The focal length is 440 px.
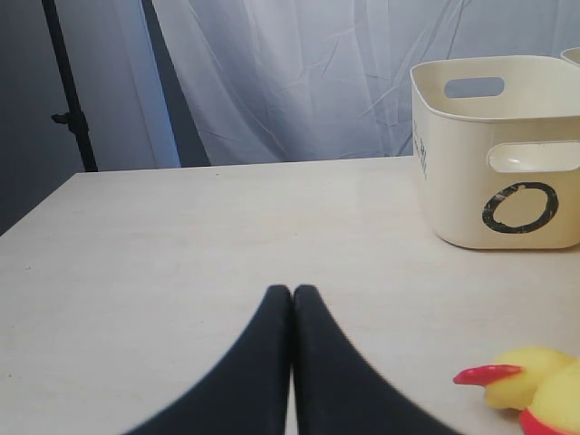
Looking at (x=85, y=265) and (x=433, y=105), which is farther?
(x=433, y=105)

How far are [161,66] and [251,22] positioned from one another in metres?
0.28

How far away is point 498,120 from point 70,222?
524 millimetres

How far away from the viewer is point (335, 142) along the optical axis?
2.882 feet

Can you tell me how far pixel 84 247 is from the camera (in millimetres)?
537

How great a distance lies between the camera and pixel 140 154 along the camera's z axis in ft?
3.69

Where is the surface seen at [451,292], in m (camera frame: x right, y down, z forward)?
(0.148, 0.086, 0.408)

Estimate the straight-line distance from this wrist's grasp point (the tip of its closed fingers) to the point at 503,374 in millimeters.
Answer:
212

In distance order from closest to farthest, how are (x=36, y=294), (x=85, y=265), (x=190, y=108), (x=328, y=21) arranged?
(x=36, y=294) < (x=85, y=265) < (x=328, y=21) < (x=190, y=108)

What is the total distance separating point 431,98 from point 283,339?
0.57 m

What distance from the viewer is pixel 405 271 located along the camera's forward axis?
440 millimetres

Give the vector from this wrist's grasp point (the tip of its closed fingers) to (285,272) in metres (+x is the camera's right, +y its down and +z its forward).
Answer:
(-0.005, 0.045, 0.336)

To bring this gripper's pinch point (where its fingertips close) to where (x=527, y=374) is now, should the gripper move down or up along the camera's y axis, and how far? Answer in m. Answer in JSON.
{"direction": "down", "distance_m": 0.072}

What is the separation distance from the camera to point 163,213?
0.59 meters

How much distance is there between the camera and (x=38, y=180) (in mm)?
1024

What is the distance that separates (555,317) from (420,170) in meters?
0.20

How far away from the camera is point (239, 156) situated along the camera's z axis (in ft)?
3.25

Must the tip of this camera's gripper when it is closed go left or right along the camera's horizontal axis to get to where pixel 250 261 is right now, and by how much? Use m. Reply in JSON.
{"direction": "left", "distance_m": 0.043}

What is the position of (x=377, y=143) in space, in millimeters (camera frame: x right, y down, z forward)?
(170, -103, 856)

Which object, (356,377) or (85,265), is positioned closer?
(356,377)

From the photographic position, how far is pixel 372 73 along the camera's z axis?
0.79 metres

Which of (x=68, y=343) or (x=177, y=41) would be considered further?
(x=177, y=41)

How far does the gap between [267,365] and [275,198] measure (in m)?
0.52

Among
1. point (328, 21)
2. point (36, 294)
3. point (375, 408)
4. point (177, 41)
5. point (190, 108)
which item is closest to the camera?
point (375, 408)

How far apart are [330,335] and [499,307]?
13.75 inches

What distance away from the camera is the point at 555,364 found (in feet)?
0.86

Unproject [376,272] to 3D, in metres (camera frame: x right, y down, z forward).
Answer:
(0.087, 0.075, 0.443)
